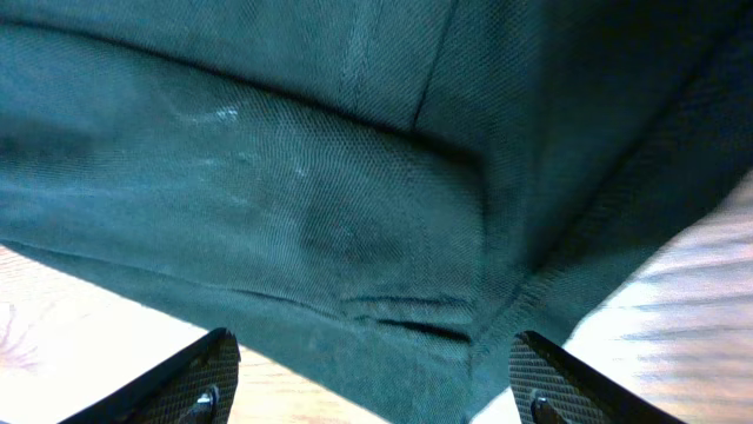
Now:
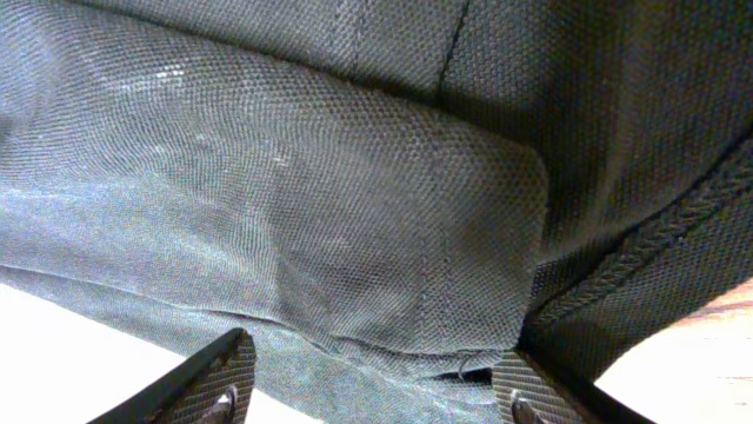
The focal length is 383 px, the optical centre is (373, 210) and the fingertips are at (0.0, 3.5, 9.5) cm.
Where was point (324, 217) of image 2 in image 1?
[333, 212]
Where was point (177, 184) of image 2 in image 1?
[218, 187]
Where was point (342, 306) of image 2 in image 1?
[351, 276]
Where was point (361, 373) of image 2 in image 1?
[358, 340]
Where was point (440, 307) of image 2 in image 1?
[425, 266]
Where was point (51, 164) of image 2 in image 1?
[125, 170]
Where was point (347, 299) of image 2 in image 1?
[354, 271]
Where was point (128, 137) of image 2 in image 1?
[188, 152]
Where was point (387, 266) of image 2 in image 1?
[382, 244]
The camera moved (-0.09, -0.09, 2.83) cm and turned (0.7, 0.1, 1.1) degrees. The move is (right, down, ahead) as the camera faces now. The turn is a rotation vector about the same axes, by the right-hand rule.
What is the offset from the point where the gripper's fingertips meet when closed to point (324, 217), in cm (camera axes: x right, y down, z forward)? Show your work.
In image 1: (333, 212)
Lens distortion: small
Corrected for the turn = (333, 212) rotated by (-0.7, -0.1, -1.1) degrees = (332, 217)
Disparity in x = 332 - 324 = 8 px, too small to triangulate
Depth: about 8.0 cm
Right of the camera = (x - centre x) * depth / focal length = (324 - 373) * 8.0 / 383 = -1.0 cm
Down from the camera = (y - centre y) * depth / focal length = (217 - 210) * 8.0 / 383 = 0.1 cm
Offset = (right, down, depth) - fingertips = (-1.0, 0.1, 8.0) - (0.0, 3.5, 9.5) = (-1.0, -3.4, -1.5) cm
Would the fingertips close on that exact spot? no
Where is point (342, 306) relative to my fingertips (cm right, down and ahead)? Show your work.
In image 1: (351, 276)
Lens distortion: small
Corrected for the turn = (351, 276) rotated by (-0.7, -0.1, -1.1) degrees = (352, 281)
Disparity in y = 281 - 306 = -25 px
Pixels from centre = 281 - 210 = 71 px
Depth = (focal length * move down - pixels from centre * move ahead) / disparity = (383 * (-0.09) - 71 * 2.83) / (-25) = (-34.47 - 200.93) / (-25) = -235.4 / (-25) = 9.4 cm
Right of the camera = (x - centre x) * depth / focal length = (342 - 373) * 9.4 / 383 = -0.8 cm
Down from the camera = (y - centre y) * depth / focal length = (306 - 210) * 9.4 / 383 = 2.4 cm
Offset = (right, down, depth) - fingertips = (-0.8, 2.4, 9.4) - (0.0, 3.5, 9.5) = (-0.8, -1.1, -0.1) cm
Would the fingertips close on that exact spot? maybe
